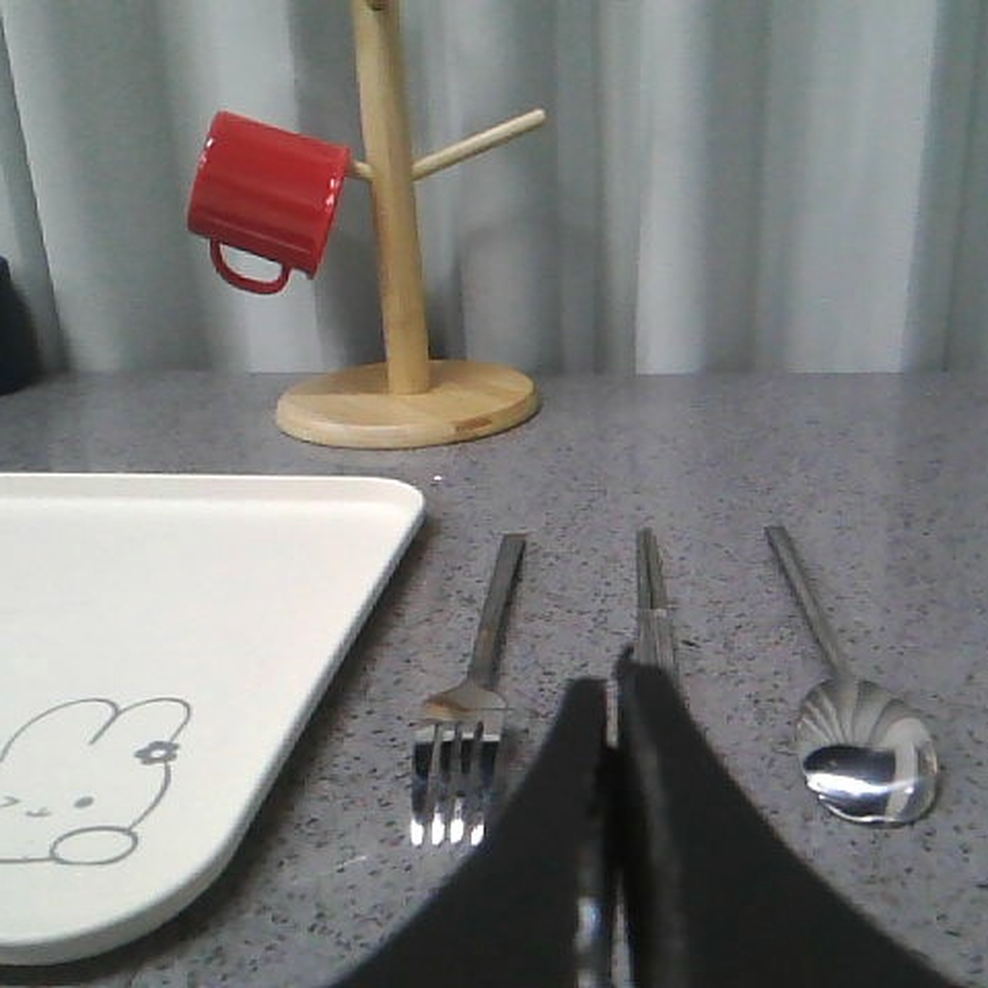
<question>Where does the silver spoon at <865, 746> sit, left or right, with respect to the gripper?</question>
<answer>Should be right.</answer>
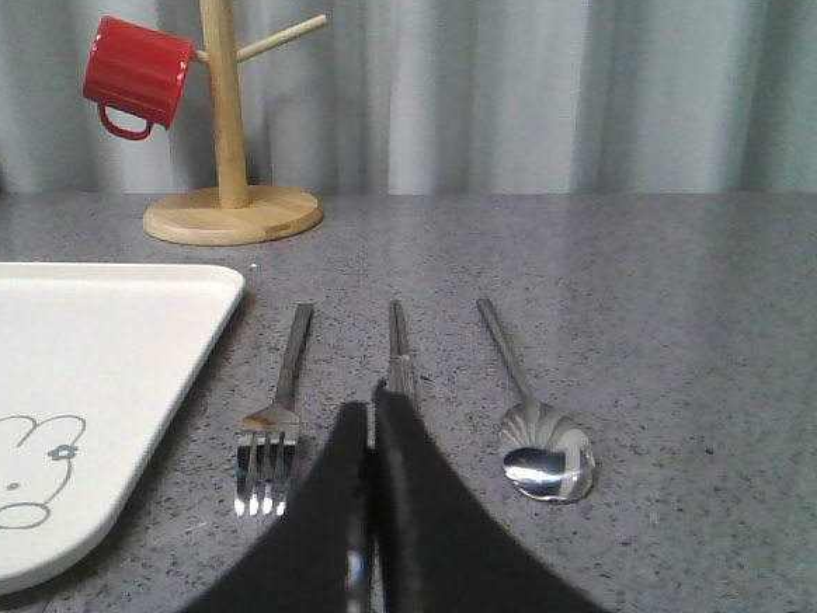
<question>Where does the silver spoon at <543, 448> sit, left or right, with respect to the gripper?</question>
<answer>Should be right.</answer>
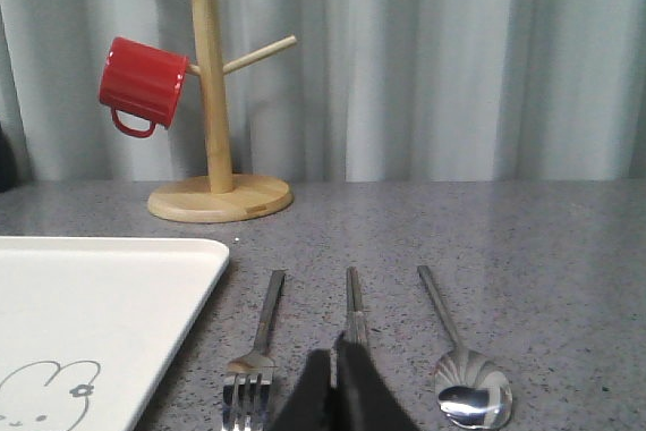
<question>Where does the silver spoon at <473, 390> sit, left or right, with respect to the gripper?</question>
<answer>Should be right.</answer>
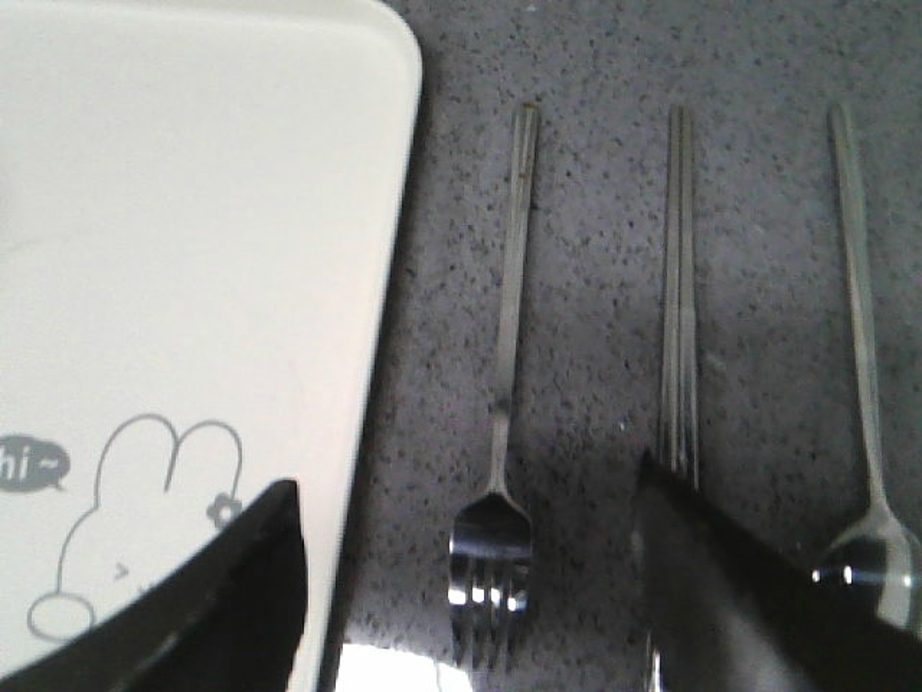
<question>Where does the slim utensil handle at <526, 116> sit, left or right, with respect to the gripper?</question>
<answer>Should be right.</answer>
